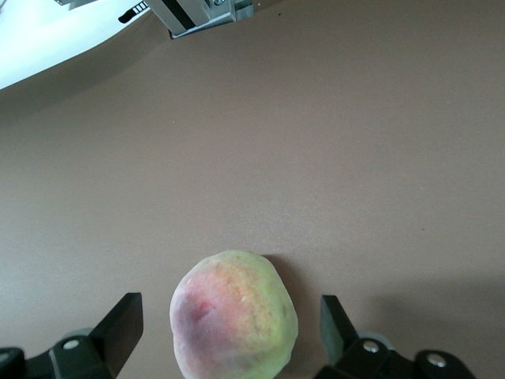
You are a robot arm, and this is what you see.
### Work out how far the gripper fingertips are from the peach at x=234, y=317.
Roughly 1.3 cm.

